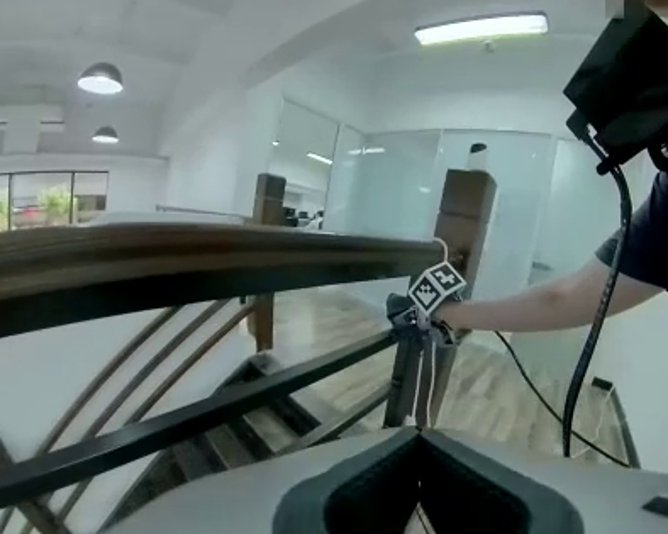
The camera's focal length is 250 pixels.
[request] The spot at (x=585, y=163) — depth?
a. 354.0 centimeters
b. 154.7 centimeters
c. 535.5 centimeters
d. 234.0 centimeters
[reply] b
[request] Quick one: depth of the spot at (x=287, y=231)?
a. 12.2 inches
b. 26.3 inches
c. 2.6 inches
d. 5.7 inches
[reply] a
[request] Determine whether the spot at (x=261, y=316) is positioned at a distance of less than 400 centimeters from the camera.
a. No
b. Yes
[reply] b
